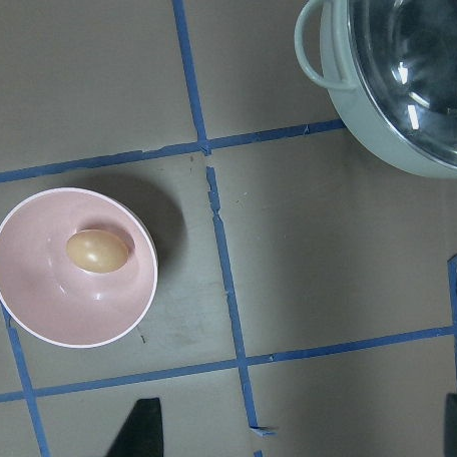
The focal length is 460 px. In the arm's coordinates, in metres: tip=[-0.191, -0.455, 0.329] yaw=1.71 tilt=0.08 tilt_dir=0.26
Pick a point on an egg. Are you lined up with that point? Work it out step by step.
Egg: pixel (95, 251)
Going straight down, the gripper lands at: (272, 238)
Offset right in the image: about -0.173 m
Offset up in the image: about -0.003 m
Image right, in the arm's axes = (cos(yaw), sin(yaw)) = (cos(1.71), sin(1.71)) = (-0.139, 0.990)
Image up, in the arm's axes = (-sin(yaw), cos(yaw)) = (-0.990, -0.139)
Move = offset right * image right + offset up * image up = -0.173 * (-0.139, 0.990) + (-0.003) * (-0.990, -0.139) = (0.027, -0.171) m
Goal = tip + move = (-0.191, -0.455) + (0.027, -0.171) = (-0.164, -0.626) m
Length of the move = sqrt(0.027^2 + (-0.171)^2) = 0.173 m
Lined up (within 0.02 m)? 0.173 >= 0.02, so no
